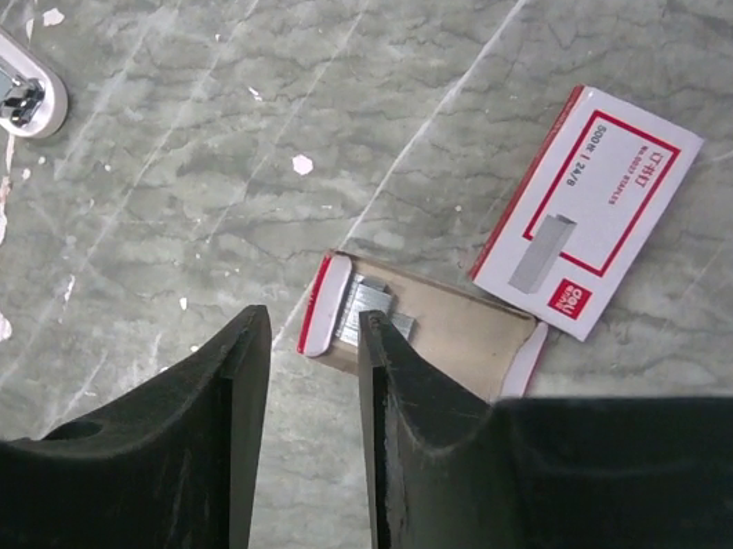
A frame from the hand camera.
[request] Calculate the distance from the point at <572, 50> to the point at <298, 475>. Report lengths in centimetres.
[reply] 17.3
[request] Is the point at <348, 242> out past 14 centimeters from the camera?
[reply] Yes.
[request] Along the viewing direction, how far away is the point at <298, 475> in centimetres?
[reply] 22.3
[request] The point at <592, 381> is how far from the camera in centimetres?
[reply] 20.1
[request] Depth to the point at <399, 117>, please. Report lengths in centimetres.
[reply] 19.9
[request] the depth at the point at <572, 50> in centimetres?
[reply] 18.7
[request] How far does the point at <203, 210> lie from the point of view of this shot in centimetres?
[reply] 21.4
